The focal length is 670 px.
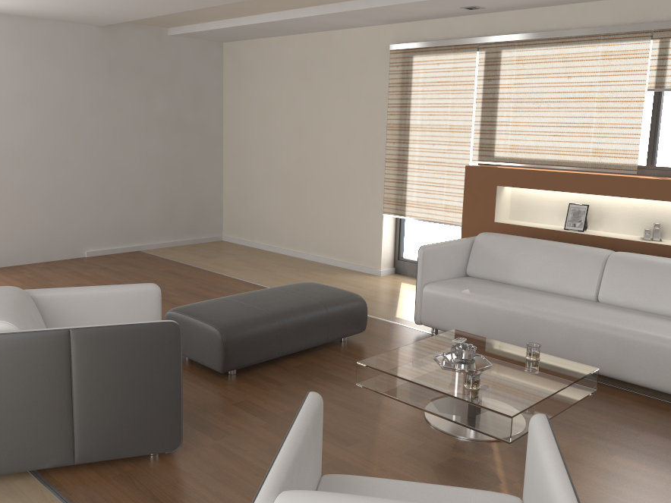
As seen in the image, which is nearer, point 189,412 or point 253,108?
point 189,412

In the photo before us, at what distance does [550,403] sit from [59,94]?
231 inches

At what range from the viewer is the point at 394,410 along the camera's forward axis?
145 inches

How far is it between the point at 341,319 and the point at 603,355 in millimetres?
1658

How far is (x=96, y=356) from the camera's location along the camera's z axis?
282 cm

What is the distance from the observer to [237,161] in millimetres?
8428

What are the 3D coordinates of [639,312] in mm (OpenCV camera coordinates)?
(1988, 397, 4468)

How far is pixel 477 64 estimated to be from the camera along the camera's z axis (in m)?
6.22

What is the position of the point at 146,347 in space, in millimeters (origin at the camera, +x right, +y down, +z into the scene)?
(-815, 413, 2894)

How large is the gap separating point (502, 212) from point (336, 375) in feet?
8.44

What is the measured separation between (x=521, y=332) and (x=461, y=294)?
1.66ft

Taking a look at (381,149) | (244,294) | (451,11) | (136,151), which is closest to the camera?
(244,294)

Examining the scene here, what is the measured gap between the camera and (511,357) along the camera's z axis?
370cm

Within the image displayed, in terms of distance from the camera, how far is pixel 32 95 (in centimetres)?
677

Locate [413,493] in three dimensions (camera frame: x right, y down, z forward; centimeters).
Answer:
(24, 76, 213)

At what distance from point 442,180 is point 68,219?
403 centimetres

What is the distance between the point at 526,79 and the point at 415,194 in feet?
4.96

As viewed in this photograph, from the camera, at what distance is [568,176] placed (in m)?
5.38

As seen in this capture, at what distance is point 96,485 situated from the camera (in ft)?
9.25

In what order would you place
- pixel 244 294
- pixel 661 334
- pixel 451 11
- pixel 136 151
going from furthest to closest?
pixel 136 151
pixel 451 11
pixel 244 294
pixel 661 334

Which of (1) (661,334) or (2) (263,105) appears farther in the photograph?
(2) (263,105)

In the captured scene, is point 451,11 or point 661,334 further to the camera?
point 451,11

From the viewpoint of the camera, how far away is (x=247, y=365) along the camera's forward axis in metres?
4.09
